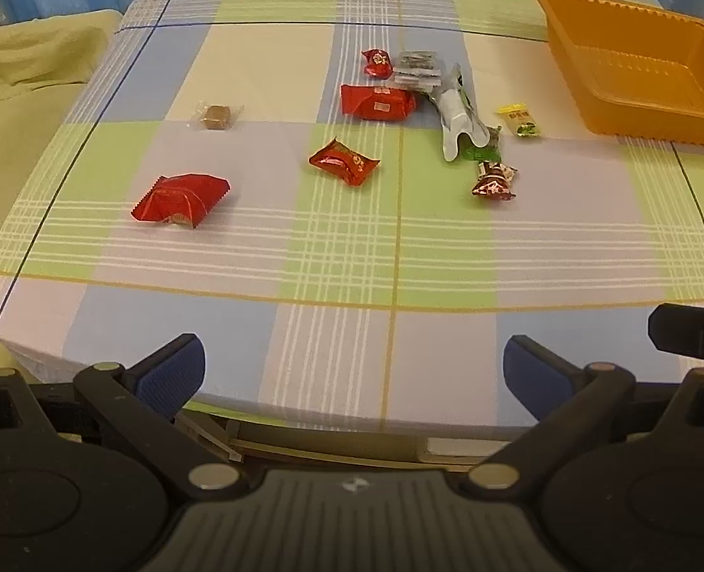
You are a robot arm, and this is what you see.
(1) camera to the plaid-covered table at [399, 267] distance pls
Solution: 13.4 in, roughly.
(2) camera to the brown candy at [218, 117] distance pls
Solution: 15.7 in, roughly.
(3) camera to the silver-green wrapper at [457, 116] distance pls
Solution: 15.0 in, roughly.
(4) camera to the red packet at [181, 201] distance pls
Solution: 13.0 in, roughly.
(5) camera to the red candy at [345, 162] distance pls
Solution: 14.3 in, roughly.
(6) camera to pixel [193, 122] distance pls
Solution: 16.2 in, roughly.
